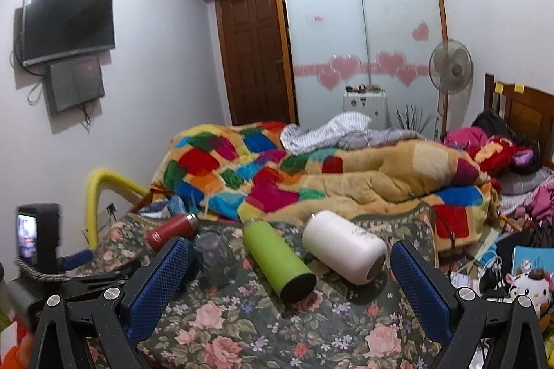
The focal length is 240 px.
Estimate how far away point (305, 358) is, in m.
0.259
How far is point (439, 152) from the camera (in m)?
0.662
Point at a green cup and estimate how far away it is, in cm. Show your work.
Pixel: (278, 260)
Opposite edges: (261, 271), (292, 248)
Size in pixels = √((292 − 261)² + (271 − 248)²) = 39 px
Actual size ≈ 6.2 cm
Distance = focal length × actual size / size in pixels = 240 × 6.2 / 39 = 38.2 cm
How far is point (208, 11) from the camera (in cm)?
241.0
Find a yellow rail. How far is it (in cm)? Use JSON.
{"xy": [92, 203], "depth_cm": 106.8}
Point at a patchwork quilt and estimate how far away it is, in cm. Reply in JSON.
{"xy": [314, 174], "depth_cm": 87.3}
